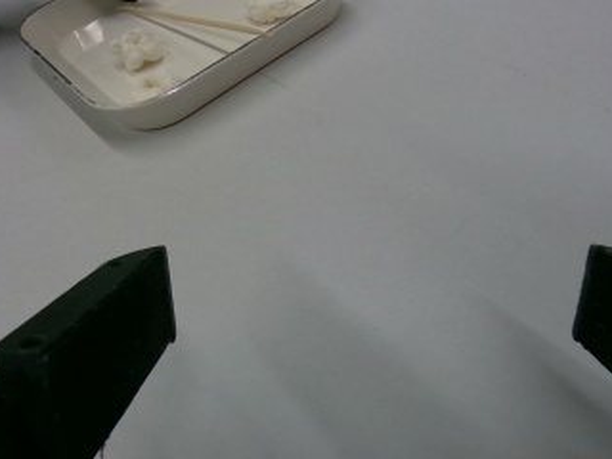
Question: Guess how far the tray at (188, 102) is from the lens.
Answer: approximately 18.8 cm

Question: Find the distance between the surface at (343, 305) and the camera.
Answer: approximately 12.5 cm

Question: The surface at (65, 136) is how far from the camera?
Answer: approximately 20.5 cm

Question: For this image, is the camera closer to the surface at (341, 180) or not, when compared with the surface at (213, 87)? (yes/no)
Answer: yes

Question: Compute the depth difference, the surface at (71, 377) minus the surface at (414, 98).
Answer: approximately -11.5 cm

